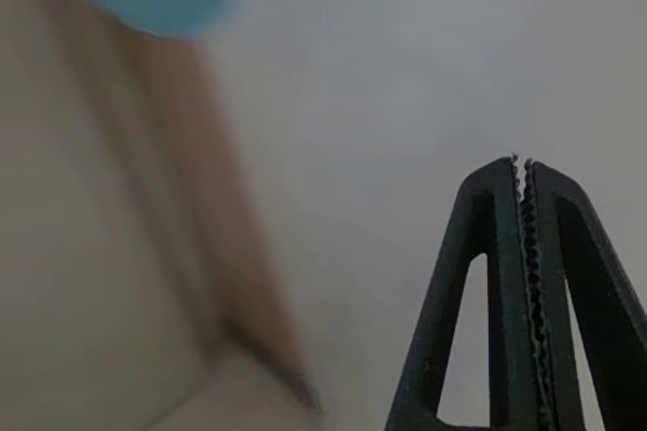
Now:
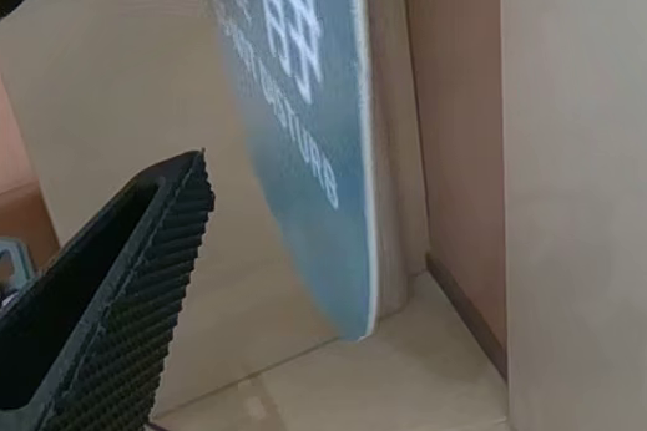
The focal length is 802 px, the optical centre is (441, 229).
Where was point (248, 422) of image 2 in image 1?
out of view
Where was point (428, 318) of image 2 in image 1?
[236, 382]
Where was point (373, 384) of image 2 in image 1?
out of view
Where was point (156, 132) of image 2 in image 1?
out of view
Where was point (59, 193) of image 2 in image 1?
out of view
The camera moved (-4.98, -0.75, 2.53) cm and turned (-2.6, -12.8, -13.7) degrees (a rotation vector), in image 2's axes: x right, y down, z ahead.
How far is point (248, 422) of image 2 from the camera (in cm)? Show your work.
Same point in image 1: out of view, so can't triangulate
Depth by eye ≈ 101.0 cm
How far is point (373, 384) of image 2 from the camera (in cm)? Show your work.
Same point in image 1: out of view, so can't triangulate
Depth by eye ≈ 104.1 cm
